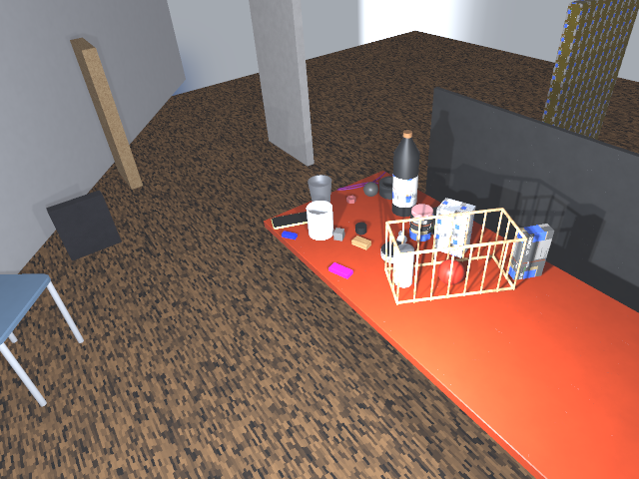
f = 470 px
Please report the distance between the lens and the box located at (456, 228). Round it.
1.4 meters.
Straight-line distance, the bottle located at (405, 176) to the surface at (291, 223)? Round it.
0.4 meters.
What's the depth to the jar located at (425, 224)? Round it.
1.5 meters.
Tell me the distance between the surface at (4, 298) and the jar located at (425, 224). Round it.
1.9 meters.
Can you estimate how far the surface at (412, 215) is from the phone located at (290, 221)? Round it.
0.5 meters.
Depth reading at the phone located at (290, 221)? Round it.
1.7 meters.
How far from the camera would you say the surface at (291, 223) is? Round it.
1.7 meters.
What depth does the camera see the bottle located at (405, 176) at? Round it.
1.6 meters.
